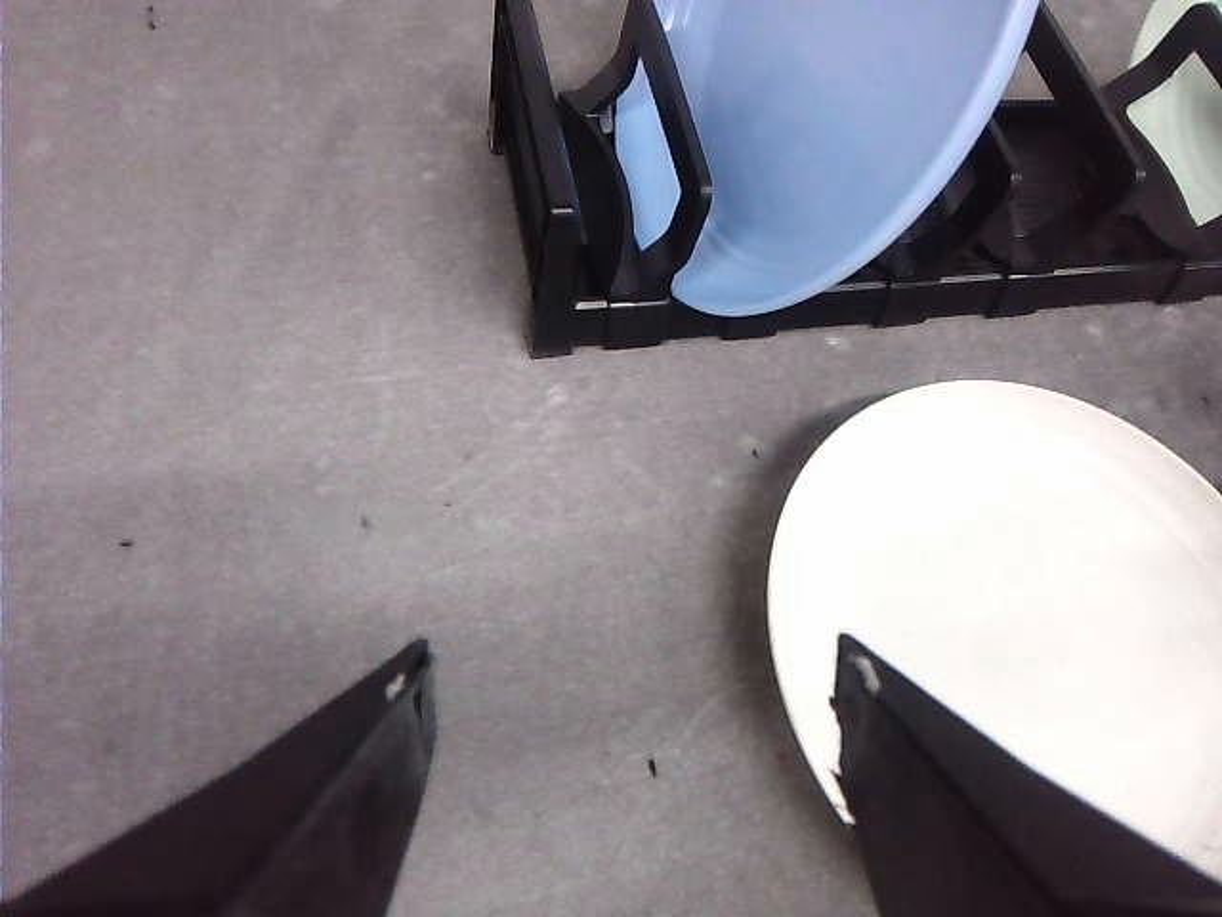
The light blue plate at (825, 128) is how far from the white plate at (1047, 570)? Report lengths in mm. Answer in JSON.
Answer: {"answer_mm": 185}
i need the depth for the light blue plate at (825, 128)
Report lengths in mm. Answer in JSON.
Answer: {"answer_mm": 307}
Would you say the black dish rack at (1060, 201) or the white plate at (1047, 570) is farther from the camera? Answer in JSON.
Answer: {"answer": "black dish rack"}
